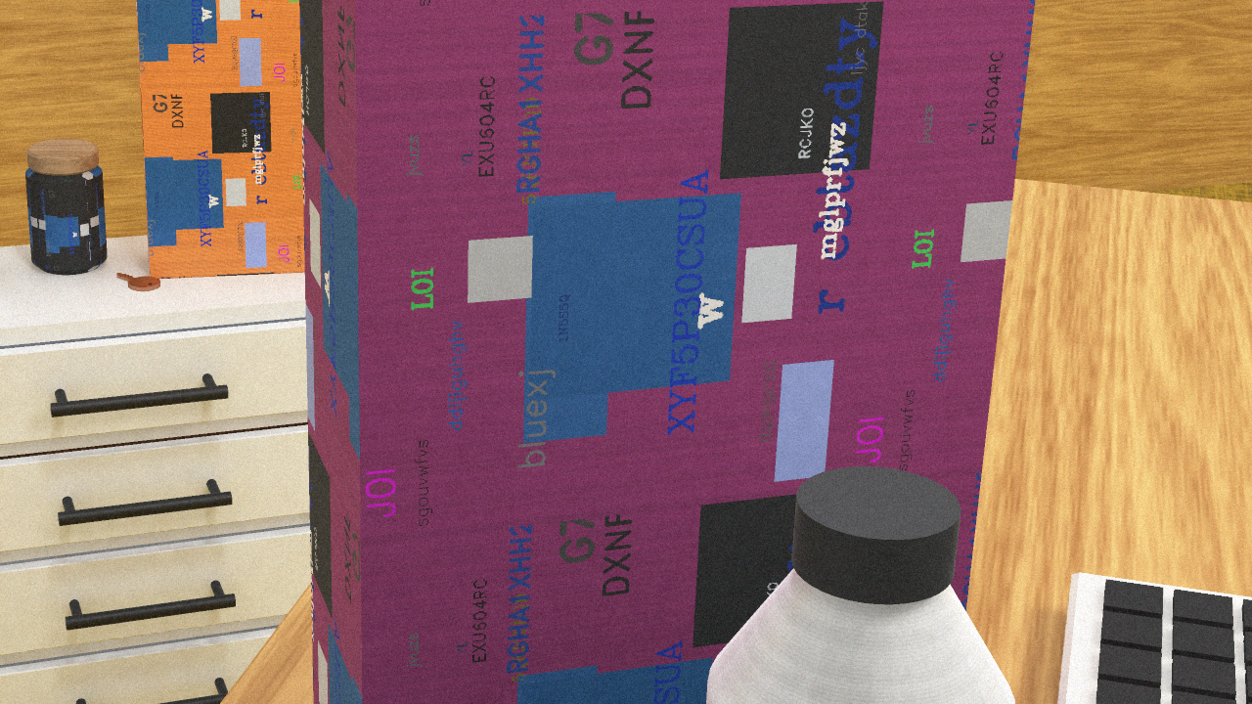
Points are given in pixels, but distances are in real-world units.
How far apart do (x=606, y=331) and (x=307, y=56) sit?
3.53 inches

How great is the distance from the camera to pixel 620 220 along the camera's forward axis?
449 mm

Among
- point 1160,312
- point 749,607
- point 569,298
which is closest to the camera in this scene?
point 569,298

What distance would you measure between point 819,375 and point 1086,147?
315.6 centimetres

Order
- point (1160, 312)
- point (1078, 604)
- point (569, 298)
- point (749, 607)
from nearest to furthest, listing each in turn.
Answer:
point (569, 298), point (749, 607), point (1078, 604), point (1160, 312)

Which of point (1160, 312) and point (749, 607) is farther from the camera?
point (1160, 312)

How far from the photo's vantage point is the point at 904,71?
0.457 m

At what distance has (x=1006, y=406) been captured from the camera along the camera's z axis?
0.765 meters

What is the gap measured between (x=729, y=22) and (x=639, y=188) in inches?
1.54

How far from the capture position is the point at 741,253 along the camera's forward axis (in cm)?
46.1

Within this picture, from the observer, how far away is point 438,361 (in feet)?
1.469

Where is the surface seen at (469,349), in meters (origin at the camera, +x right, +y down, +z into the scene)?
(-0.033, -0.001, 0.449)

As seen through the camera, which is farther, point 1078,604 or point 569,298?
point 1078,604

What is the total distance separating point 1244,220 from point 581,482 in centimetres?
58.6

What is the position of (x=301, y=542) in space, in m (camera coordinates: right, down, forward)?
(-0.267, 0.157, 1.764)

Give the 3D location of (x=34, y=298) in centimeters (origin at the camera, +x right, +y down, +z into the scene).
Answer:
(-46.4, -4.2, 167.8)

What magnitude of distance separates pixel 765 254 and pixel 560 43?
6.8cm

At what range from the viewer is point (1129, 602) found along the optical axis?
0.597 meters

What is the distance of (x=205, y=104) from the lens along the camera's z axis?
5.520 feet

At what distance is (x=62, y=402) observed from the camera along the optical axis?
1.614m

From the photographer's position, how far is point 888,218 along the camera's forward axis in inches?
18.48

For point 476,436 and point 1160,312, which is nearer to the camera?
point 476,436

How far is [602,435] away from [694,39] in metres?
0.089
